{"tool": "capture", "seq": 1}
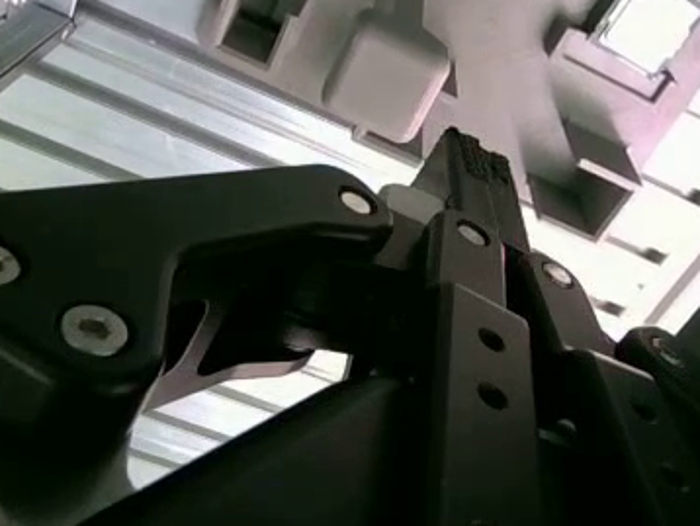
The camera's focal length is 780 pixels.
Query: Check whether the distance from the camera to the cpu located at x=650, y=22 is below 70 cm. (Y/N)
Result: Y
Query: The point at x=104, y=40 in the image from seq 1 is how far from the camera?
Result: The z-distance from the camera to the point at x=104, y=40 in the image from seq 1 is 36.4 cm.
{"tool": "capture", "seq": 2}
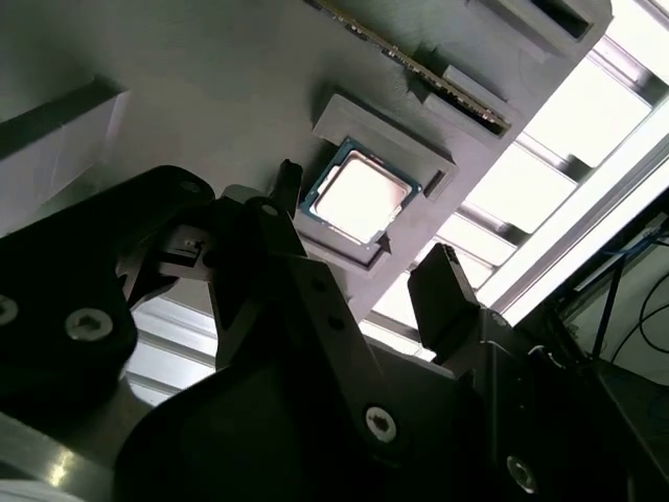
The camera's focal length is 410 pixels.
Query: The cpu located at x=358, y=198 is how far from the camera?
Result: From the viewpoint of this photo, the cpu located at x=358, y=198 is 16.9 cm away.
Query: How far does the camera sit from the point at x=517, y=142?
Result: The point at x=517, y=142 appears at a camera distance of 17.8 cm.
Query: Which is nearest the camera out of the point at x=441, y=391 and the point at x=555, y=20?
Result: From the camera's viewpoint, the closer of the point at x=441, y=391 and the point at x=555, y=20 is the point at x=441, y=391.
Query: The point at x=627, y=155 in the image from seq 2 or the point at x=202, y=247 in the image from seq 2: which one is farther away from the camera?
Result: Between the point at x=202, y=247 in the image from seq 2 and the point at x=627, y=155 in the image from seq 2, the one that lies farther from the camera is the point at x=627, y=155 in the image from seq 2.
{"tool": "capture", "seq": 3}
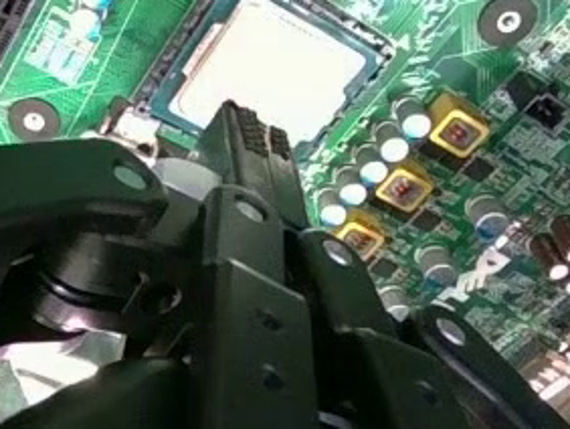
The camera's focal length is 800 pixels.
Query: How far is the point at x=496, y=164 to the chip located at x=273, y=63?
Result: A straight line from the point at x=496, y=164 to the chip located at x=273, y=63 would be 6.4 cm long.
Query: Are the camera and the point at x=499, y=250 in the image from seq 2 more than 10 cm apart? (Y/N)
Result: Y
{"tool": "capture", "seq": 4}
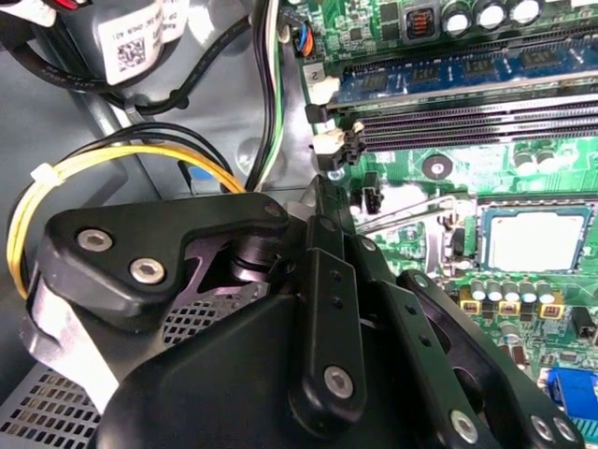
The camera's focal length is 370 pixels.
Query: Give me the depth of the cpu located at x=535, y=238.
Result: The z-distance from the camera to the cpu located at x=535, y=238 is 15.6 cm.
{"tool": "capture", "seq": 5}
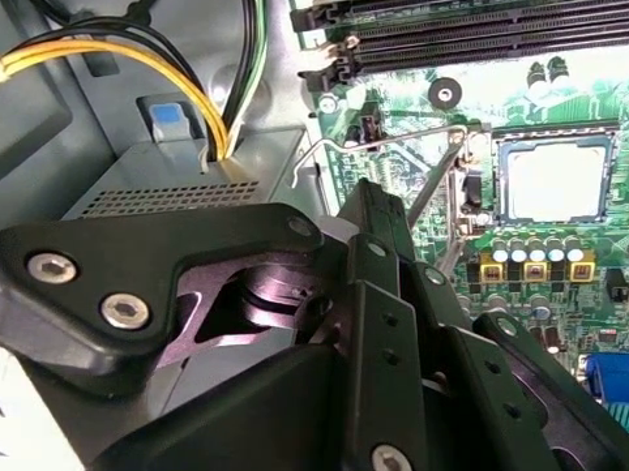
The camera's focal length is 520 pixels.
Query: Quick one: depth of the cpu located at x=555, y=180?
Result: The distance between the lens and the cpu located at x=555, y=180 is 18.9 cm.
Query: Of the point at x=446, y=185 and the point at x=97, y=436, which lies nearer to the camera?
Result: Comparing the point at x=446, y=185 and the point at x=97, y=436, the smaller distance from the camera belongs to the point at x=97, y=436.
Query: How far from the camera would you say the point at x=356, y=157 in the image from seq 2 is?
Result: The z-distance from the camera to the point at x=356, y=157 in the image from seq 2 is 15.9 cm.
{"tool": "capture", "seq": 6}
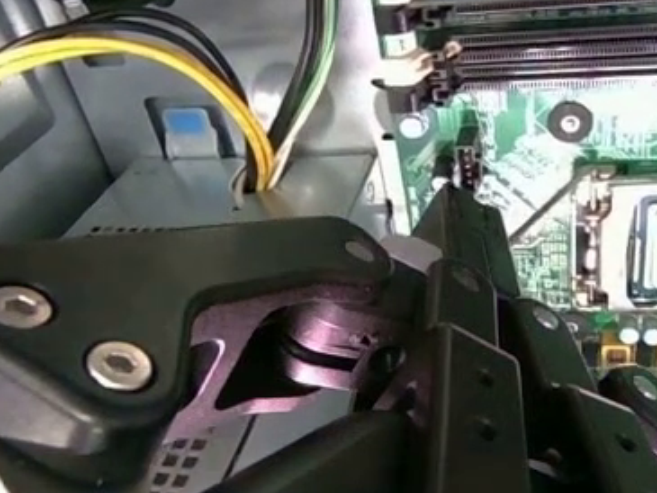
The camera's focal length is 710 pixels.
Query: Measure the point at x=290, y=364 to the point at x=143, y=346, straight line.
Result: The estimated distance from the point at x=143, y=346 to the point at x=290, y=364 is 4.0 cm.
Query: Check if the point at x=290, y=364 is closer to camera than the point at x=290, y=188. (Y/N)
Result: Y
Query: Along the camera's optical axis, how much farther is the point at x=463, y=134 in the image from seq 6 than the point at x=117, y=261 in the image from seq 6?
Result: The point at x=463, y=134 in the image from seq 6 is farther from the camera than the point at x=117, y=261 in the image from seq 6 by 10.5 cm.
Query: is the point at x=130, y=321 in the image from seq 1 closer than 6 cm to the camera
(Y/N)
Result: N
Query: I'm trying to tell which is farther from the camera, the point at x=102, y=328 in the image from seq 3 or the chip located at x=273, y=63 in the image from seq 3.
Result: Given the point at x=102, y=328 in the image from seq 3 and the chip located at x=273, y=63 in the image from seq 3, the farther one from the lens is the chip located at x=273, y=63 in the image from seq 3.
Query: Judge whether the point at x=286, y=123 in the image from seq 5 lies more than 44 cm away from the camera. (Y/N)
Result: N
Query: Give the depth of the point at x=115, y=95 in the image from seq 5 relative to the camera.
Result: The camera is separated from the point at x=115, y=95 in the image from seq 5 by 23.1 cm.
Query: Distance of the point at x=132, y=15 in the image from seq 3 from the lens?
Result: In camera coordinates, the point at x=132, y=15 in the image from seq 3 has a depth of 16.6 cm.
